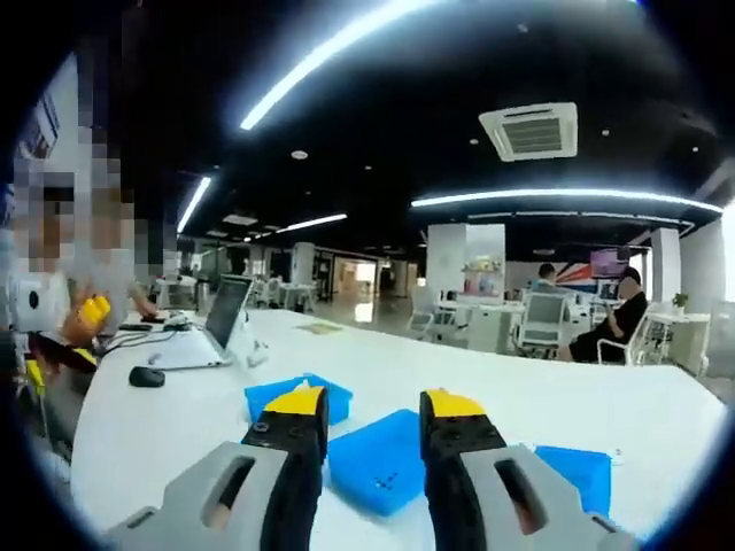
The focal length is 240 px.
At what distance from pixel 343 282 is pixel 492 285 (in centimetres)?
275.8

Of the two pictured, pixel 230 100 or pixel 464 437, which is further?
pixel 230 100

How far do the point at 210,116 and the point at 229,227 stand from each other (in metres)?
3.340

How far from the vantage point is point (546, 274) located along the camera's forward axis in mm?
2069

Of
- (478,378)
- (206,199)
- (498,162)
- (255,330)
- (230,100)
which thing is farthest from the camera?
(206,199)

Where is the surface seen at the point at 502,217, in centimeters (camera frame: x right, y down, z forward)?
(272.9, -125.3, 447.3)

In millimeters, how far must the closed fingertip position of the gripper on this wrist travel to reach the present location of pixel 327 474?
238

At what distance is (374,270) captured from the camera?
4749 millimetres

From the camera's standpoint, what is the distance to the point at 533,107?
125.8 cm

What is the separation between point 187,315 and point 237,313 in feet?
2.735

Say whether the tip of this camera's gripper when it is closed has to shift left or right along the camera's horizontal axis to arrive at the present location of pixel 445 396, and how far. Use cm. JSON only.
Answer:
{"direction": "right", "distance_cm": 2.3}

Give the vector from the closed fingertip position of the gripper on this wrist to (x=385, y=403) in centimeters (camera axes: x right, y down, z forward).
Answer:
(1.6, 21.2, 33.7)

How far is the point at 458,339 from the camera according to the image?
10.062ft

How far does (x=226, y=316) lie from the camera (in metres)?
0.634

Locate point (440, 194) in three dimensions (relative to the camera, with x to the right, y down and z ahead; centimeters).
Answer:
(113.3, -137.5, 377.0)

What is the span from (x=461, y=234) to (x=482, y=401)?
4521 millimetres

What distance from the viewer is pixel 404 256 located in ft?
15.632

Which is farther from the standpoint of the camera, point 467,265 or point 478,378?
point 467,265

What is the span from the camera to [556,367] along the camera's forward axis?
596 mm

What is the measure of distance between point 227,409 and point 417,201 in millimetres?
4195

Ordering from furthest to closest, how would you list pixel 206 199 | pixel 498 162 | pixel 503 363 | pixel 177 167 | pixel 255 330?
pixel 206 199
pixel 177 167
pixel 498 162
pixel 255 330
pixel 503 363

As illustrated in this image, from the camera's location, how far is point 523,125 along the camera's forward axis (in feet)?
5.014

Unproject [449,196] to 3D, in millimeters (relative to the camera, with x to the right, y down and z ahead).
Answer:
(1248, -1297, 3636)

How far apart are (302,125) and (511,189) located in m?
2.962

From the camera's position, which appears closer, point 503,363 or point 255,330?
point 503,363

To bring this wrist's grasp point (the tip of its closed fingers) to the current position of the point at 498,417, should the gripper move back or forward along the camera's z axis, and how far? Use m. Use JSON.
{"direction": "forward", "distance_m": 0.249}

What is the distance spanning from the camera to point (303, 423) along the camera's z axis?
7.1 centimetres
